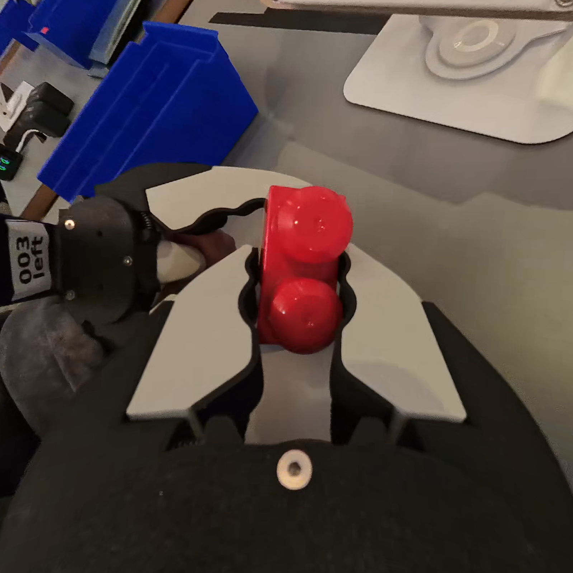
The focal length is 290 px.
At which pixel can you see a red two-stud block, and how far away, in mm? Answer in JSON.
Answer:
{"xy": [300, 271], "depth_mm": 110}

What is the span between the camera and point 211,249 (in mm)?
206

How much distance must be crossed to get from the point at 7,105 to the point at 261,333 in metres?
1.45

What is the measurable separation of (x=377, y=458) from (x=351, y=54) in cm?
42.4

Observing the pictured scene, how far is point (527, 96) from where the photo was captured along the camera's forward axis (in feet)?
0.72

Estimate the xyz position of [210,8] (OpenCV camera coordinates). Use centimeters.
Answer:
(-14.9, -54.7, 54.4)

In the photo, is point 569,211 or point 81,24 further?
point 81,24

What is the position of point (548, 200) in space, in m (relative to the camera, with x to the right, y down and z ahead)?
(0.191, -0.063, 0.200)

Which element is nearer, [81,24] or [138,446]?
[138,446]

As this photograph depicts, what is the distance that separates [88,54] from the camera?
0.69m

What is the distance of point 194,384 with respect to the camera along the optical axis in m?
0.07

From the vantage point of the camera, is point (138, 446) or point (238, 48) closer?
point (138, 446)

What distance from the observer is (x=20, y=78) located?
1.06 m

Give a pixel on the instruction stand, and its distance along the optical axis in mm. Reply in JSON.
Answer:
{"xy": [495, 81], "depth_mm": 236}

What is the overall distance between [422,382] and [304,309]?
0.04m

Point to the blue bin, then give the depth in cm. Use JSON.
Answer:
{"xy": [147, 104], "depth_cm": 45.9}

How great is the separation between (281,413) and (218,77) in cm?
36.4

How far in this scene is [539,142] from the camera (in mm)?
208

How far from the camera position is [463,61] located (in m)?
0.24

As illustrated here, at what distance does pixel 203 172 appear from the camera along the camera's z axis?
0.15 meters
